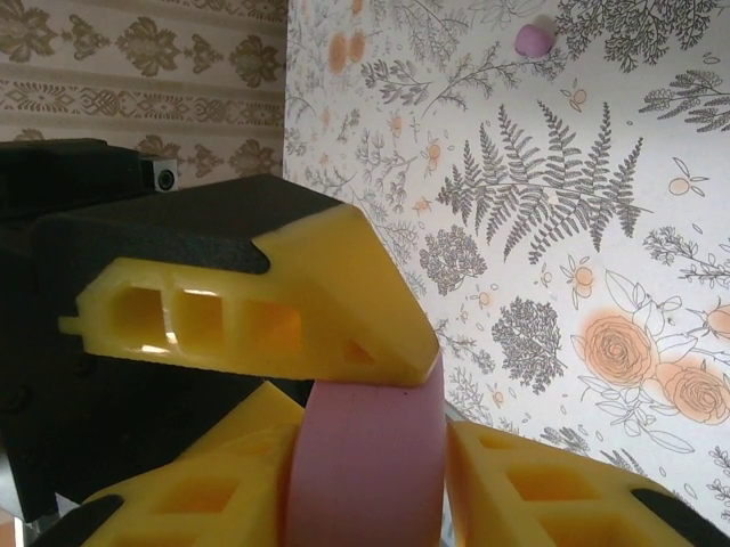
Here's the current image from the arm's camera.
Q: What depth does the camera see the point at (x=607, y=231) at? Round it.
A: 24 cm
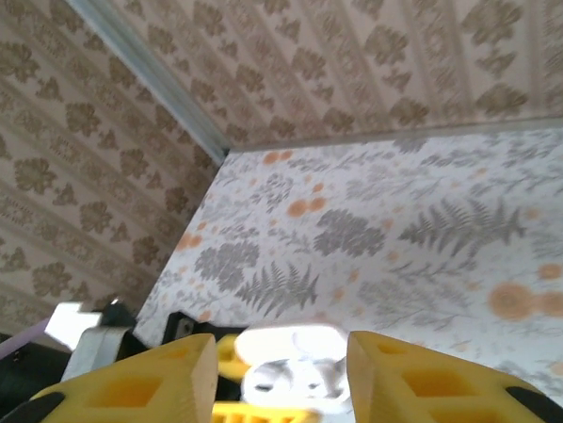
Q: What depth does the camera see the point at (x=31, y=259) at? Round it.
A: 65 cm
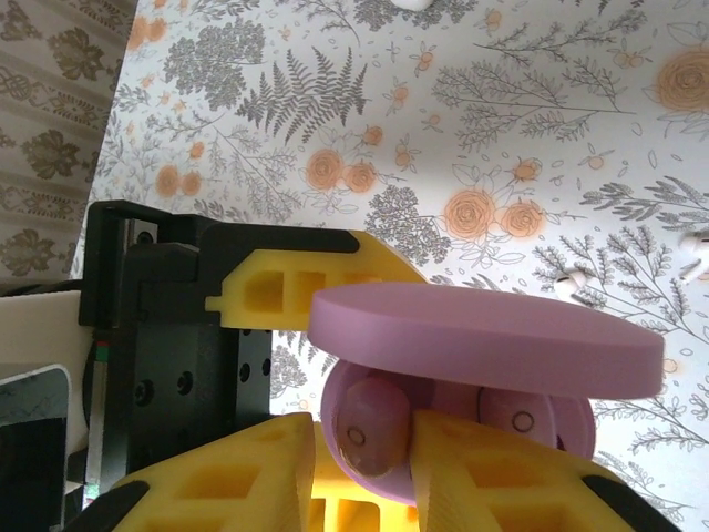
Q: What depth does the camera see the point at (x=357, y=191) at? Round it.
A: 40 cm
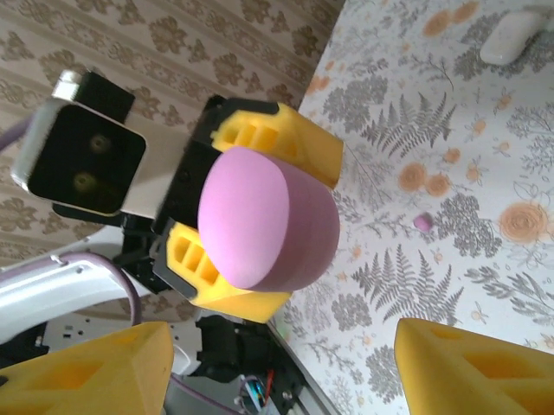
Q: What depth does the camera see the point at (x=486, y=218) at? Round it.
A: 36 cm
